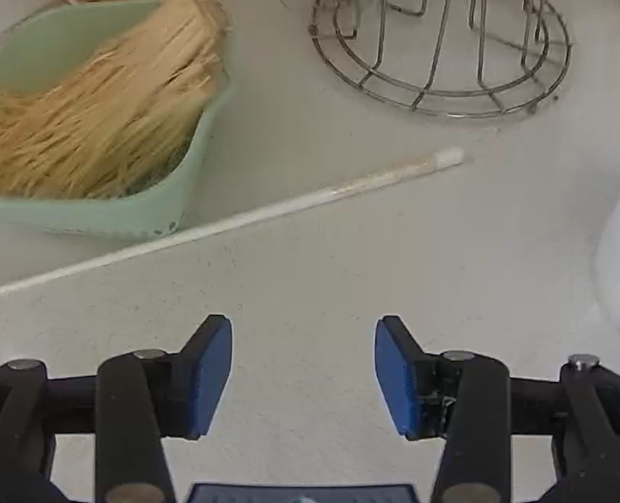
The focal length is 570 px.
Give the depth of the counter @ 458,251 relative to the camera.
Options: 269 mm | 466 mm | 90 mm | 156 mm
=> 269 mm
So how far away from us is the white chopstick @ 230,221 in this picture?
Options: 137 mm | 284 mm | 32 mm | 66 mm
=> 284 mm
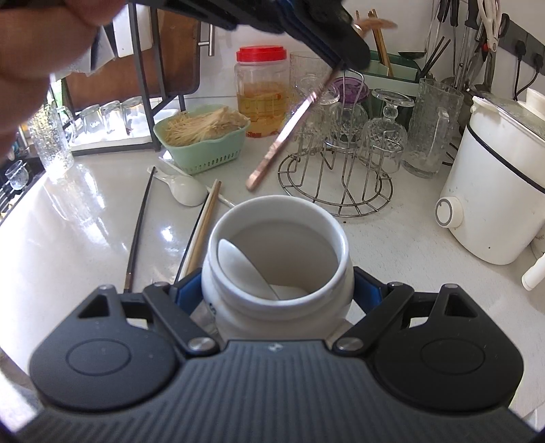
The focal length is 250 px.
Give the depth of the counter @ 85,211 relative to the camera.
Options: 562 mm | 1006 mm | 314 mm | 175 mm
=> 314 mm
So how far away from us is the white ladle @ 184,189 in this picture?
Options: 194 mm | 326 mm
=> 326 mm
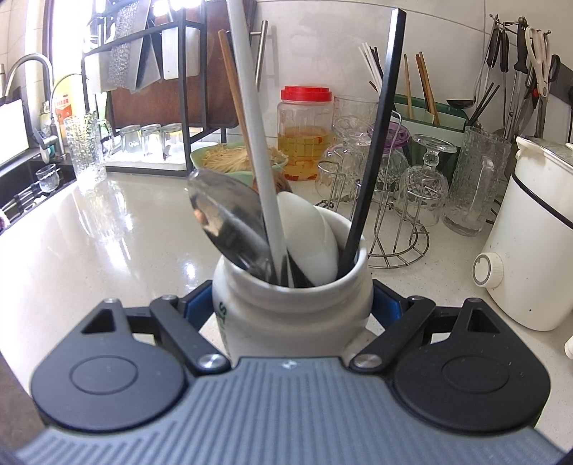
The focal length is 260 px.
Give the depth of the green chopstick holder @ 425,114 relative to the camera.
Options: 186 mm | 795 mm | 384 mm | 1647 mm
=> 384 mm
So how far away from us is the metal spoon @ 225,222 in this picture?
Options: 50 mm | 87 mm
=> 87 mm
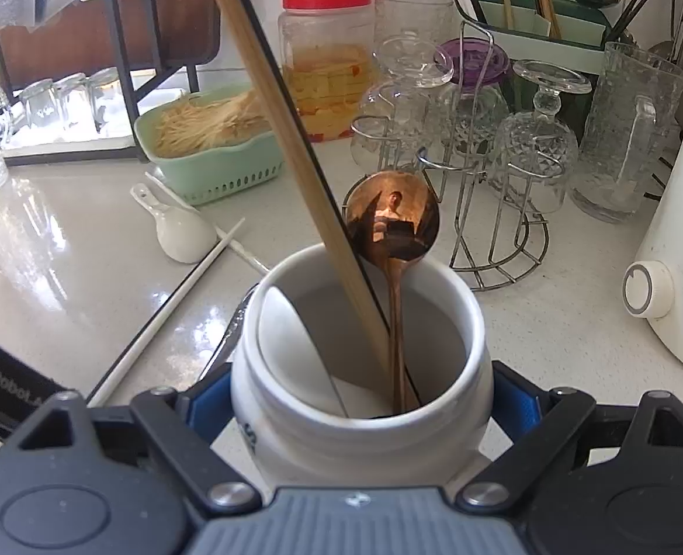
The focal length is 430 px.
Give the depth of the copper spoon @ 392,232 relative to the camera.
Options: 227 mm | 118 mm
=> 118 mm
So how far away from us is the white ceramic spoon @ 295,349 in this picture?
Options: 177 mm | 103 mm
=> 103 mm
